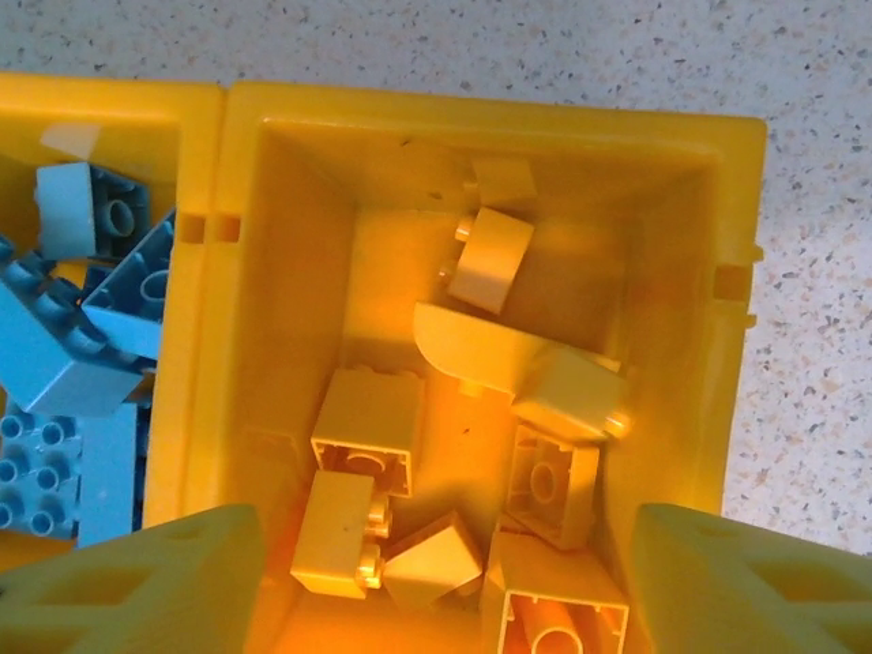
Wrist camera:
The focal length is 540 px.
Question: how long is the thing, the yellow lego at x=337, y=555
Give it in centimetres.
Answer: Around 3.6 centimeters.

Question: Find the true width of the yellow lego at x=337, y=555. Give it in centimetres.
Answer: Around 2.4 centimeters.

